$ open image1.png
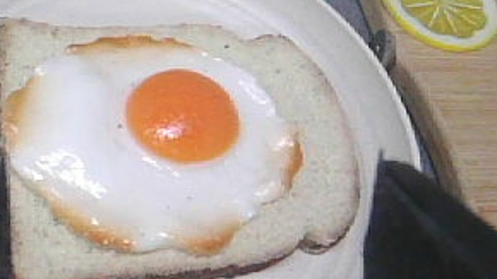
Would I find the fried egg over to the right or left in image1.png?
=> left
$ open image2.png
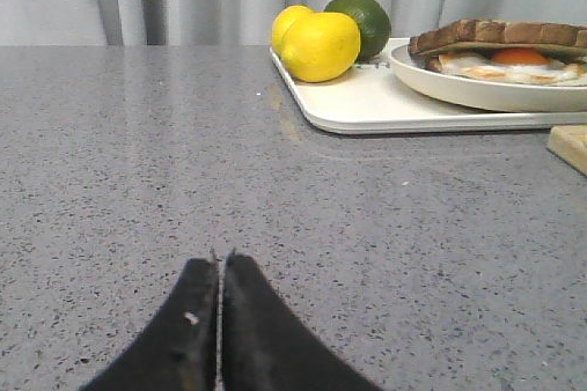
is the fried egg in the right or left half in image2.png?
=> right
